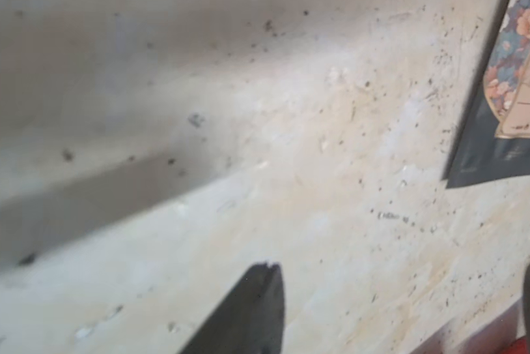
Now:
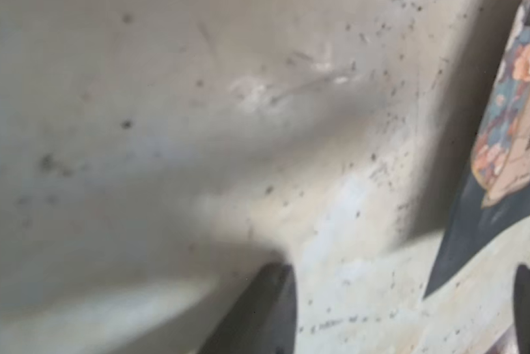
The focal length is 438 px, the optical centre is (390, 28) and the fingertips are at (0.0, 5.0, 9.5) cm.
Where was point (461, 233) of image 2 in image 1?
[476, 150]
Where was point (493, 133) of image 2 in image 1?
[501, 72]
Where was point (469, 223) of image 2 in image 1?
[483, 144]
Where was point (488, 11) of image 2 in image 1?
out of view
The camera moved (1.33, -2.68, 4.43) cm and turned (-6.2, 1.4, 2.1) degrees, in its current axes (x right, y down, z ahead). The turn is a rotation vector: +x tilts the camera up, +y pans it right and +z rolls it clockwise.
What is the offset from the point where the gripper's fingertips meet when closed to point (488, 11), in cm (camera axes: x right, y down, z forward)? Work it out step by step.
Match in image 1: out of view, so can't triangulate
Depth ≈ 10.5 cm
Right of the camera = (x - centre x) × depth / focal length = (488 - 390) × 10.5 / 438 = 2.3 cm
Down from the camera = (y - centre y) × depth / focal length = (11 - 28) × 10.5 / 438 = -0.4 cm
From the fingertips = (right, down, depth) - fingertips = (2.3, -0.4, 10.5) - (0.0, 5.0, 9.5) = (2.3, -5.4, 1.0) cm
Would the fingertips close on that exact spot? no
